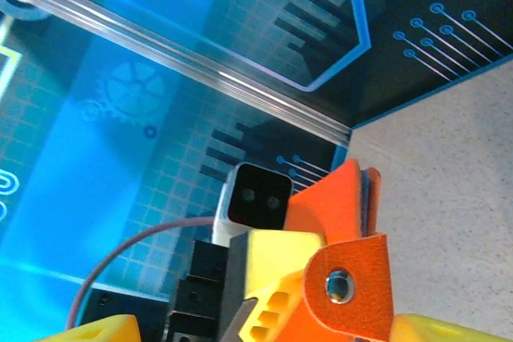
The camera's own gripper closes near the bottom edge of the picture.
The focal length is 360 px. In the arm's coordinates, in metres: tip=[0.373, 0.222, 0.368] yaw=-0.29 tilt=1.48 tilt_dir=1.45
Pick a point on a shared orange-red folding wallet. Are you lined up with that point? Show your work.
Shared orange-red folding wallet: pixel (327, 213)
Where the gripper would land if it went straight down: right of the image
Error right in the image ≈ -0.001 m
Error up in the image ≈ 0.066 m
Image right, in the arm's axes = (cos(yaw), sin(yaw)) = (cos(-0.29), sin(-0.29)) = (0.958, -0.286)
Image up, in the arm's axes = (-sin(yaw), cos(yaw)) = (0.286, 0.958)
Move = error right * image right + error up * image up = -0.001 * (0.958, -0.286) + 0.066 * (0.286, 0.958) = (0.018, 0.064) m
New position = tip + move = (0.373, 0.222) + (0.018, 0.064) = (0.391, 0.286) m
Length of the move = sqrt(0.018^2 + 0.064^2) = 0.066 m
Lined up (within 0.02 m)? 0.066 >= 0.02, so no
